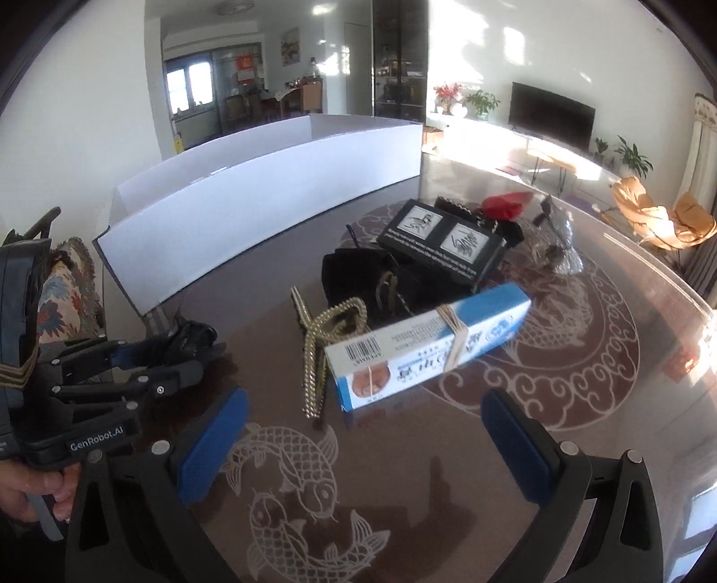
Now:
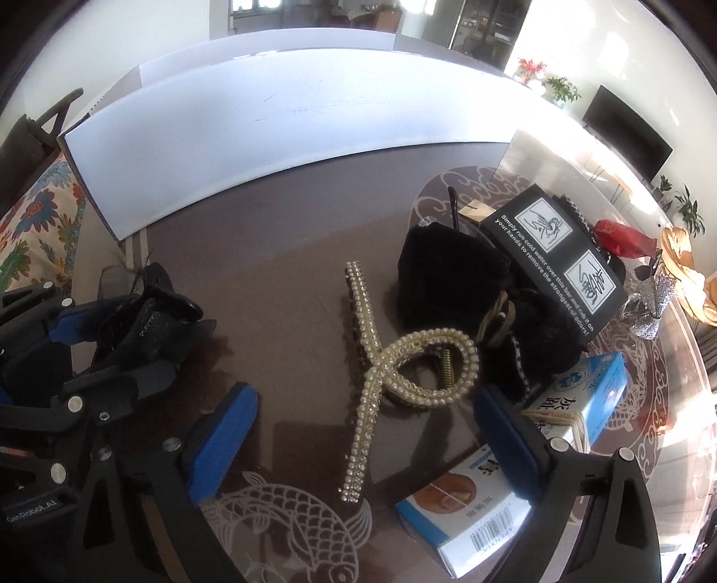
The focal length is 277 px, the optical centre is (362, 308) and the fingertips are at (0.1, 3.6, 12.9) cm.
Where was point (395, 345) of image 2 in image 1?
[319, 317]
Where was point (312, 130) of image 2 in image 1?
[261, 216]
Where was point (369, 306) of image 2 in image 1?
[304, 303]
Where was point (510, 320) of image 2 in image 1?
[393, 285]
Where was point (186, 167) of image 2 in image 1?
[179, 259]
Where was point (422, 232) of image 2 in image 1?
[331, 256]
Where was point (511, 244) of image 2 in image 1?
[398, 244]
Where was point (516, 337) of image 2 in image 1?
[399, 293]
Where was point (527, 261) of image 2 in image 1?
[410, 250]
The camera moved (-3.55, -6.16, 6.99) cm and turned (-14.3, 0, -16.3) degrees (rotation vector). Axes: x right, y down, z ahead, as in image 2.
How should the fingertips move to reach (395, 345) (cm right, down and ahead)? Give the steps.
In image 1: (319, 317)
Lens distortion: small
Corrected for the turn = (319, 317) rotated by (14.3, 0, 16.3) degrees = (327, 235)
Parallax in y = 235 - 345 = -110 px
Pixels from centre = 235 - 308 = -73 px
Depth = (focal length * move down - pixels from centre * move ahead) / parallax = (277 * (-6.16) - (-73) * 6.99) / (-110) = (-1706.32 - (-510.27)) / (-110) = -1196.05 / (-110) = 10.9 cm
Right of the camera = (x - centre x) * depth / focal length = (395 - 362) * 10.9 / 277 = 1.3 cm
Down from the camera = (y - centre y) * depth / focal length = (345 - 308) * 10.9 / 277 = 1.5 cm
From the fingertips = (right, down, depth) - fingertips = (1.3, 1.5, 10.9) - (0.1, 3.6, 12.9) = (1.2, -2.1, -2.0) cm
Between the fingers? no
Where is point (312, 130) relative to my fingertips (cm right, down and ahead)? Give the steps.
In image 1: (261, 216)
Lens distortion: too large to triangulate
Depth ≈ 17.5 cm
Right of the camera ≈ -3.8 cm
Down from the camera ≈ -13.4 cm
From the fingertips = (right, down, depth) - fingertips = (-3.8, -13.4, 17.5) - (0.1, 3.6, 12.9) = (-3.9, -17.0, 4.6) cm
Between the fingers? no
